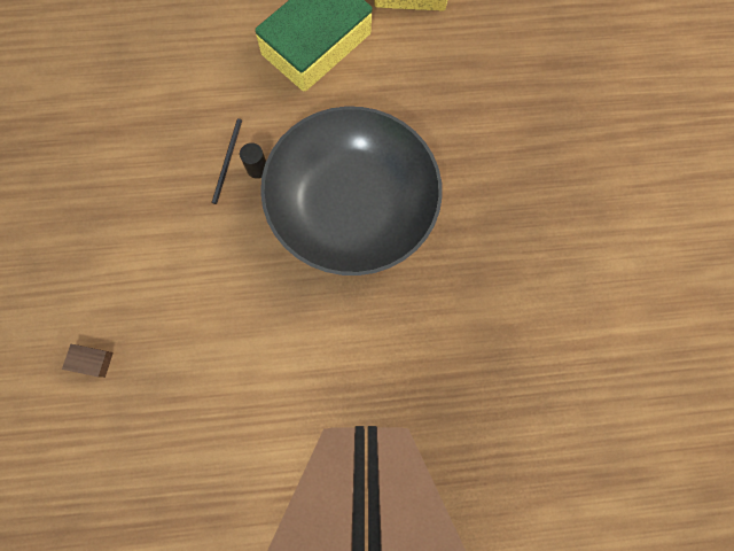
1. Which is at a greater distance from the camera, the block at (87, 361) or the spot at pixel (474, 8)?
spot at pixel (474, 8)
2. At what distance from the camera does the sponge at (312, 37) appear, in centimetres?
43.0
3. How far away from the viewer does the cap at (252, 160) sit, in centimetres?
40.7
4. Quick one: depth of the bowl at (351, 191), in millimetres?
430
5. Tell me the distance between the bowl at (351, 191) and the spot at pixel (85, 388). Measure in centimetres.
26.7
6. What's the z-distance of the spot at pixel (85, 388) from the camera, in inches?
15.3
